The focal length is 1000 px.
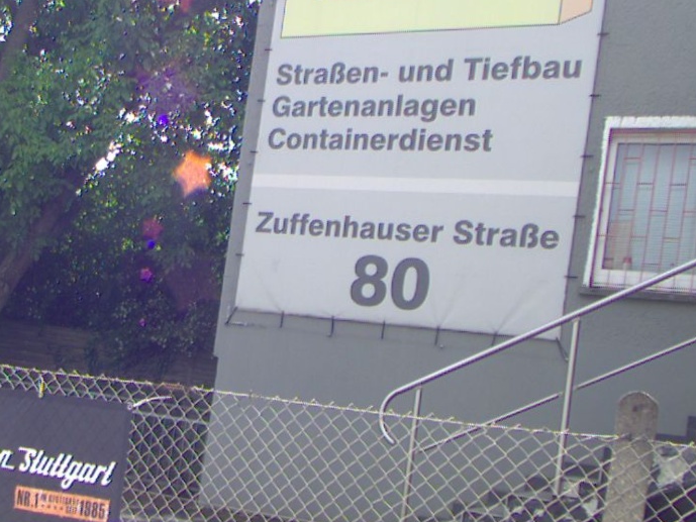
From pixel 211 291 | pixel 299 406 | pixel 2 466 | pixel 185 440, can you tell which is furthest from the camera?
pixel 211 291

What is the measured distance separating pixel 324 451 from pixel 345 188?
2.39 metres

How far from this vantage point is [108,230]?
18122 millimetres

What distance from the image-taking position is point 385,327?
938 centimetres

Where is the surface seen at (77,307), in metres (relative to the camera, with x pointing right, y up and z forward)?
(-5.46, -0.85, 19.70)

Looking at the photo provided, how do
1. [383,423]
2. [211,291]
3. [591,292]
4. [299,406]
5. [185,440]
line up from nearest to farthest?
[383,423] → [591,292] → [299,406] → [185,440] → [211,291]

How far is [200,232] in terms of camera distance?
17.9 metres

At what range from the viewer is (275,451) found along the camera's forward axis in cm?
948

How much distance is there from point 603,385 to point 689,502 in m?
5.27

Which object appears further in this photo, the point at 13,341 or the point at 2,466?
the point at 13,341

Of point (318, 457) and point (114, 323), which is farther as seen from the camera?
point (114, 323)

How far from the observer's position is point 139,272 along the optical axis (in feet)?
56.7

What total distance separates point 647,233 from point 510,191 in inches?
45.1

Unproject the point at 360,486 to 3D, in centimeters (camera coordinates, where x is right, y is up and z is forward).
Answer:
(11, -199, 921)

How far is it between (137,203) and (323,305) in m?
6.02

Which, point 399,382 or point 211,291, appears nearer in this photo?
point 399,382

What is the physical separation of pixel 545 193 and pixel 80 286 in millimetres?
13127

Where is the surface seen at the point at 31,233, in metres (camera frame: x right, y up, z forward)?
(-5.13, 0.47, 15.82)

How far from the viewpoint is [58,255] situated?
18522 mm

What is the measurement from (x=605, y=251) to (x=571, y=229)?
357 mm

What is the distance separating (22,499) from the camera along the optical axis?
4266 mm

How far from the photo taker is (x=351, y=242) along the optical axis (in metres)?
9.63

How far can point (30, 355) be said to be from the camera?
16689 mm
